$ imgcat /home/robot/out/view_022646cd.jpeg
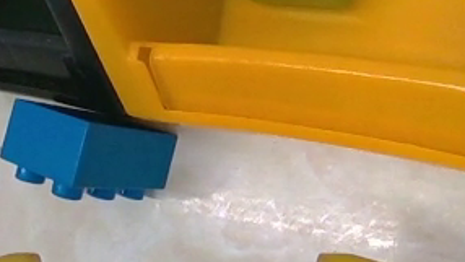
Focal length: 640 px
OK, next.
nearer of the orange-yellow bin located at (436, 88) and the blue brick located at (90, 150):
The orange-yellow bin
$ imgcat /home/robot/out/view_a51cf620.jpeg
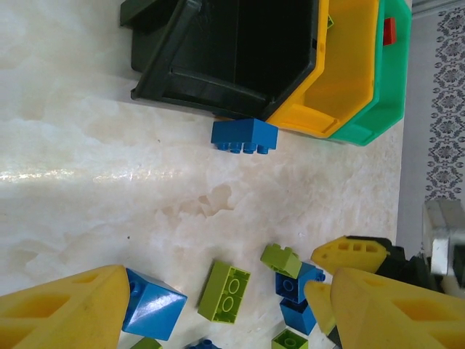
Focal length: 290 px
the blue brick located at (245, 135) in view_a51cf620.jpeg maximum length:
5.6 centimetres
